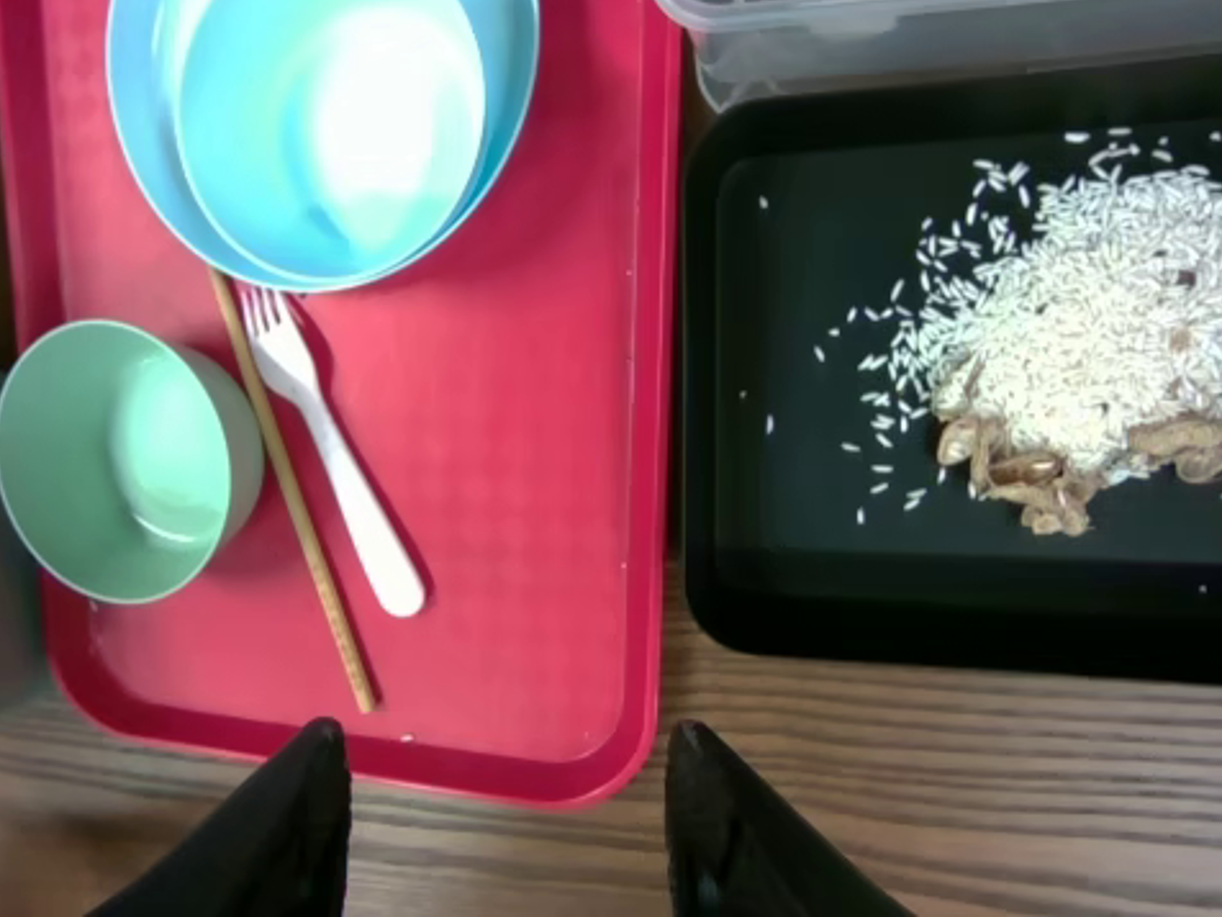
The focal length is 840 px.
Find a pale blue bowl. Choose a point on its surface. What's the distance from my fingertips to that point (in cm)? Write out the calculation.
Where the fingertips would meet: pixel (503, 758), depth ≈ 9.5 cm
Pale blue bowl: pixel (327, 119), depth ≈ 33.8 cm
Ahead = object depth − fingertip depth = 33.8 − 9.5 = 24.3 cm
Right of the fingertips ≈ -7.2 cm
Down from the fingertips ≈ -17.0 cm
Total distance = √(ahead² + right² + down²) = √(24.3² + (-7.2)² + (-17.0)²) = 30.5 cm
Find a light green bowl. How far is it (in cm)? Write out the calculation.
Location: (129, 445)
Edges: (22, 357), (214, 550)
Apparent size = √((214 − 22)² + (550 − 357)²) = 272 px
Real size ≈ 11.4 cm
Distance from the camera = focal length × real size / apparent size = 840 × 11.4 / 272 = 35.2 cm
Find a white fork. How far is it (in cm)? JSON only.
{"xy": [288, 368], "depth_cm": 35.6}
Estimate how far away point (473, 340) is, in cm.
34.2
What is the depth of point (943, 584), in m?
0.307
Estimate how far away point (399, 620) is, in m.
0.370
